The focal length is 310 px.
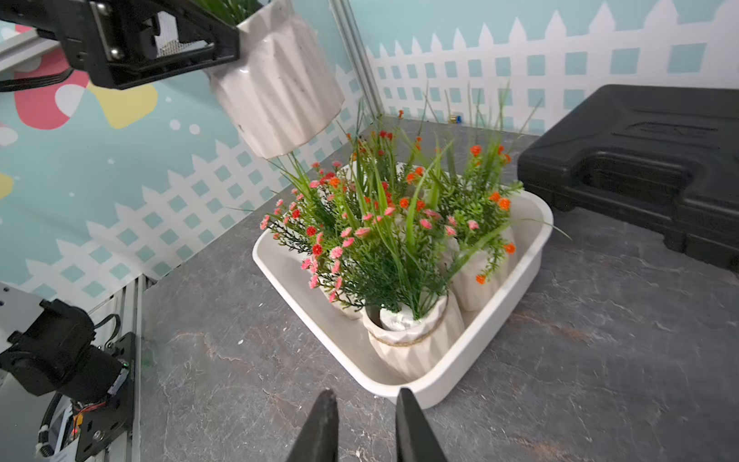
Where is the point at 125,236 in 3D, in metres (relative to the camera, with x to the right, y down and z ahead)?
(-0.549, 0.013, 0.683)

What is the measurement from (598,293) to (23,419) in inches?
34.20

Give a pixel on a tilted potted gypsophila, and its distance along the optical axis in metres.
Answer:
[278,92], 0.210 metres

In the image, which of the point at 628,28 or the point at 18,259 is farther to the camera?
the point at 18,259

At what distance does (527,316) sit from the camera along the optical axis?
1.014 feet

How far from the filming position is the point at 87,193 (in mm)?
625

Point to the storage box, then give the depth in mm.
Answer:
(459, 362), 244 mm

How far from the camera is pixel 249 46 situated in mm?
197

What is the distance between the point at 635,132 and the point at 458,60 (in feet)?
1.214

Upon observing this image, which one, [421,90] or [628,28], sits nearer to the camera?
[628,28]

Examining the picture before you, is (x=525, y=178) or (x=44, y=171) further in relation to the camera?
(x=44, y=171)

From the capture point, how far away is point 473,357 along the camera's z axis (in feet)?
0.883

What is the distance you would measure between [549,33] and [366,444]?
56.7 centimetres

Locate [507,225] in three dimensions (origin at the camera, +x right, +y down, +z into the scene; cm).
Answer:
(10.7, -0.4, 23.9)

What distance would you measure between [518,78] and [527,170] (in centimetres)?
24.3

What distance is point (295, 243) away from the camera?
0.338 meters

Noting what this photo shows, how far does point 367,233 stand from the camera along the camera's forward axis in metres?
0.236

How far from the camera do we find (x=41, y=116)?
557mm

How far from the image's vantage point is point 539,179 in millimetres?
379
